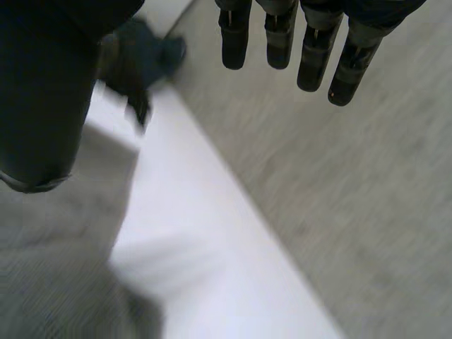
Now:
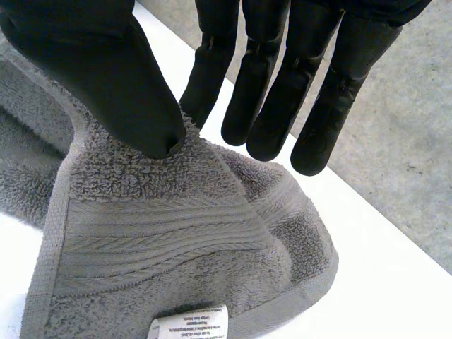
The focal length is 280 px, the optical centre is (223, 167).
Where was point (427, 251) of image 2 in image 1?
out of view
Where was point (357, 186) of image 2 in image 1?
[321, 300]
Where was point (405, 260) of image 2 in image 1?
out of view
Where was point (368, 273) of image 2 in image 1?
out of view
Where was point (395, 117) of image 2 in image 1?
[361, 252]
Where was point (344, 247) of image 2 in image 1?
out of view
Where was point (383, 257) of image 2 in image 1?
out of view
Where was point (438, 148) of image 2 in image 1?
[391, 288]
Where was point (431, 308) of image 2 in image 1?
out of view
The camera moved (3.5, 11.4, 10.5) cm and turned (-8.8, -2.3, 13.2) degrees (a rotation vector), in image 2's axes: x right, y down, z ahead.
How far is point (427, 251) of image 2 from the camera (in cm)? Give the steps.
Match in image 1: out of view, so can't triangulate
Depth by eye ≈ 55.1 cm
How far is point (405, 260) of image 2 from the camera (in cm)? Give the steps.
Match in image 1: out of view, so can't triangulate
Depth by eye ≈ 46.7 cm
